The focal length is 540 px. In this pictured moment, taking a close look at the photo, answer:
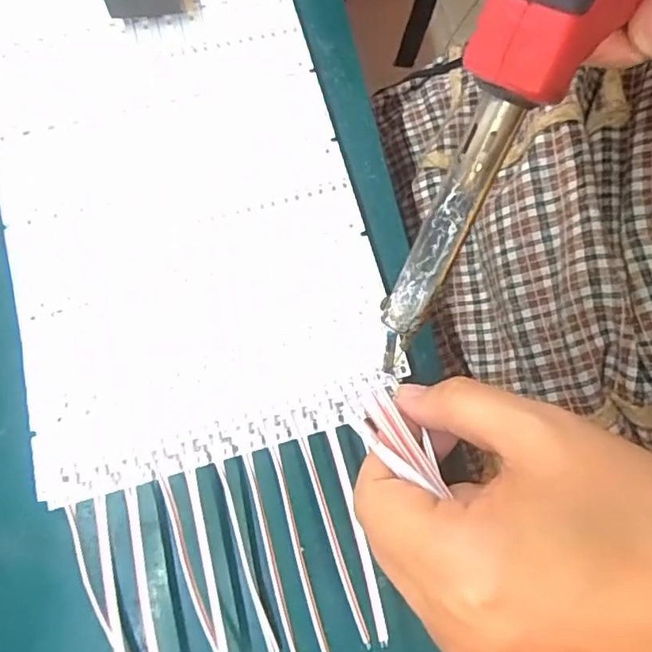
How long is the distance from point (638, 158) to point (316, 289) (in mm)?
155

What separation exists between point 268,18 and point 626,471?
246 millimetres

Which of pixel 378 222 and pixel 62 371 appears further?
pixel 378 222

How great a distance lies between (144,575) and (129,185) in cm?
16.0

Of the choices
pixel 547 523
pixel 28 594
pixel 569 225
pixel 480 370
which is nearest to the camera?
pixel 547 523

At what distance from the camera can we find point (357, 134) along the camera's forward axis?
25.8cm

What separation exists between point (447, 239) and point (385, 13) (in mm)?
1146

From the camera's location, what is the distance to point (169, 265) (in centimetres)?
23.1

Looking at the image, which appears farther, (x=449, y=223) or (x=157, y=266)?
(x=157, y=266)

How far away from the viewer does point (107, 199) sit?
0.238m

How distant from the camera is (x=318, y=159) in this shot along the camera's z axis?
0.792ft

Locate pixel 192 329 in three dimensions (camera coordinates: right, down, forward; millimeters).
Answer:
(-55, 1, 226)

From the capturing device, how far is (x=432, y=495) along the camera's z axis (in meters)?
0.168

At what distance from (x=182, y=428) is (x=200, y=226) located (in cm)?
8.5

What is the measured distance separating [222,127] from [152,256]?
6.8 cm

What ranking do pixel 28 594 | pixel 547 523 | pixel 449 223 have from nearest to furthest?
pixel 547 523
pixel 449 223
pixel 28 594

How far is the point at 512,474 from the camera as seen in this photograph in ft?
0.528

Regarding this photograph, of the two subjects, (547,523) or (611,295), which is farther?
(611,295)

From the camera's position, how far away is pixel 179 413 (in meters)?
0.218

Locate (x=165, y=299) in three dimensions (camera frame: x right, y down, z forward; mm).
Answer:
(-67, -12, 228)

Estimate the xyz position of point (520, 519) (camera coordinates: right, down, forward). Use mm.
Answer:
(53, 52, 146)

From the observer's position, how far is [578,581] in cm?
14.2

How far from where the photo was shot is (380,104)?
0.369 m
